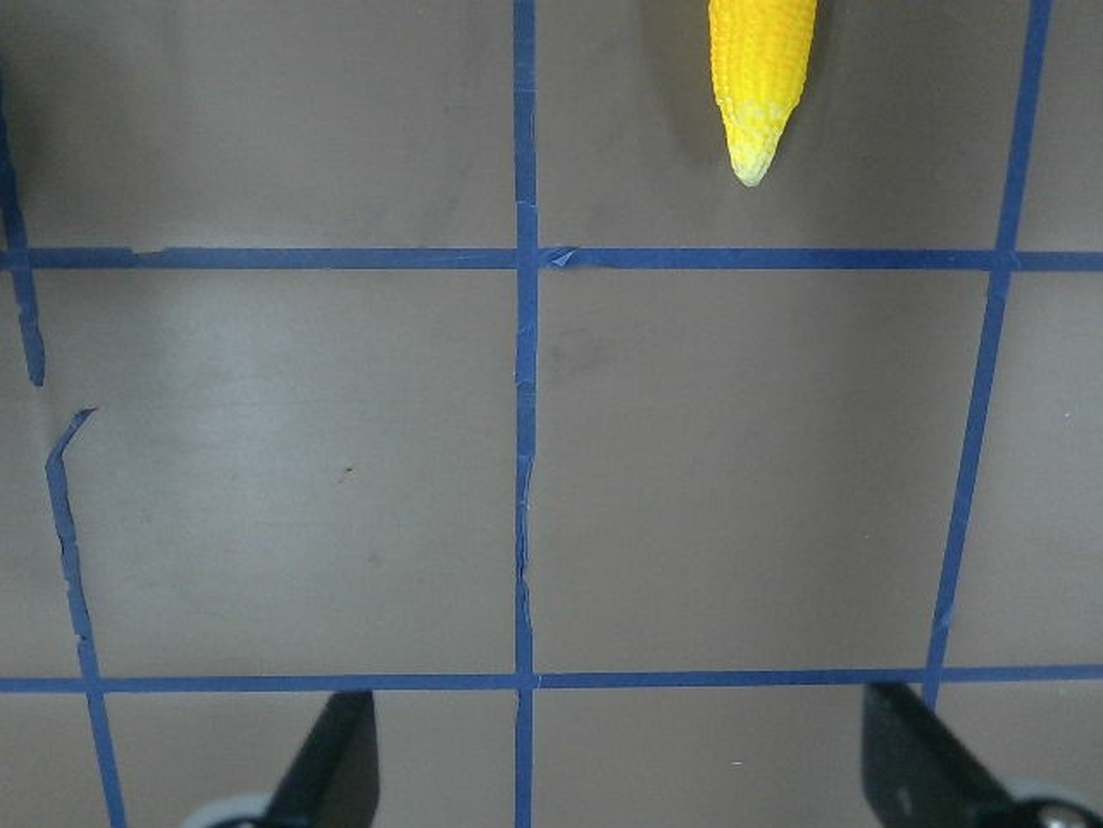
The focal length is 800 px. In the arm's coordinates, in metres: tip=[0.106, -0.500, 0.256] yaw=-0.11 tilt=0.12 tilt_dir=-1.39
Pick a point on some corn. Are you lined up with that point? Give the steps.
Corn: at (760, 38)
Going straight down, the gripper lands at: (564, 422)
Gap right in the image ≈ 0.081 m
Gap up in the image ≈ 0.169 m
Image right, in the arm's axes = (cos(yaw), sin(yaw)) = (cos(-0.11), sin(-0.11)) = (0.994, -0.110)
Image up, in the arm's axes = (-sin(yaw), cos(yaw)) = (0.110, 0.994)
Move = gap right * image right + gap up * image up = 0.081 * (0.994, -0.110) + 0.169 * (0.110, 0.994) = (0.099, 0.159) m
New position = tip + move = (0.106, -0.500) + (0.099, 0.159) = (0.205, -0.341) m
Length of the move = sqrt(0.099^2 + 0.159^2) = 0.187 m
Lined up (within 0.02 m)? 0.187 >= 0.02, so no
